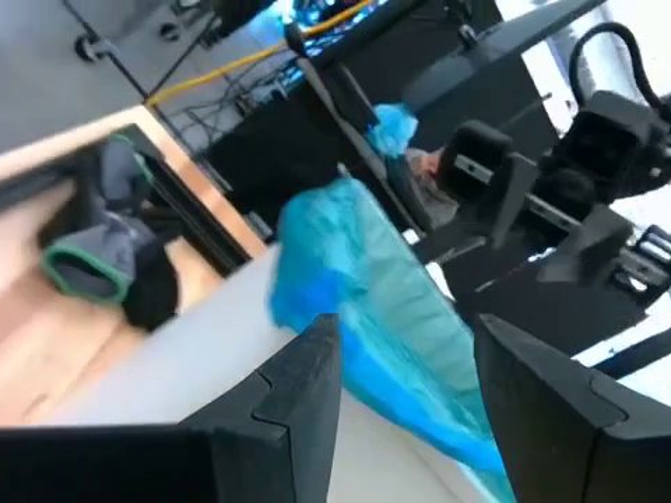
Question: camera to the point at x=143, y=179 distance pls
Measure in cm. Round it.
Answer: Around 58 centimeters

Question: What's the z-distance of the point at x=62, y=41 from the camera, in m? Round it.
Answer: Around 2.04 meters

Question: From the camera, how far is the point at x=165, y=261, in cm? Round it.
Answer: Around 53 centimeters

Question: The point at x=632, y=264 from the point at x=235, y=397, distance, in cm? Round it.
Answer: Around 32 centimeters

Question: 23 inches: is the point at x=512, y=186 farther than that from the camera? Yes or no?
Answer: No

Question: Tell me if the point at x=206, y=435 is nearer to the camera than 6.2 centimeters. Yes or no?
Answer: Yes

